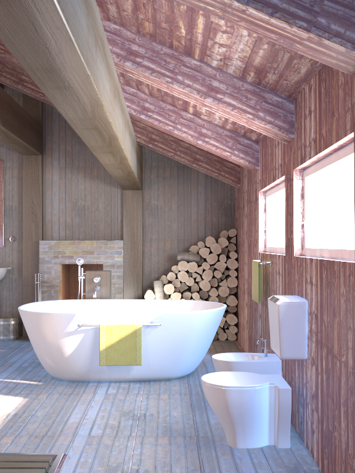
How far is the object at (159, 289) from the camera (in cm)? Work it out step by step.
Endpoints: (158, 280), (160, 299)
Actual span ≈ 24.9 cm
Span in the image = sqrt((160 - 158)^2 + (299 - 280)^2) = 19 px
Focal length ≈ 550 px
Depth = focal length * actual span / span in the image = 550 * 24.9 / 19 = 720.8 cm
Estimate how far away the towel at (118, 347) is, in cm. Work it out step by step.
Endpoints: (99, 344), (142, 344)
Actual span ≈ 36.6 cm
Span in the image = 142 - 99 = 43 px
Depth = focal length * actual span / span in the image = 550 * 36.6 / 43 = 468.1 cm
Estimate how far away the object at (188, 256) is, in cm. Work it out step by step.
Endpoints: (177, 255), (202, 258)
Actual span ≈ 32.5 cm
Span in the image = sqrt((202 - 177)^2 + (258 - 255)^2) = 25 px
Depth = focal length * actual span / span in the image = 550 * 32.5 / 25 = 715.0 cm
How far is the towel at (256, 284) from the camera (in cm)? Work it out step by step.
Endpoints: (256, 259), (256, 302)
Actual span ≈ 37.6 cm
Span in the image = 302 - 259 = 43 px
Depth = focal length * actual span / span in the image = 550 * 37.6 / 43 = 480.9 cm
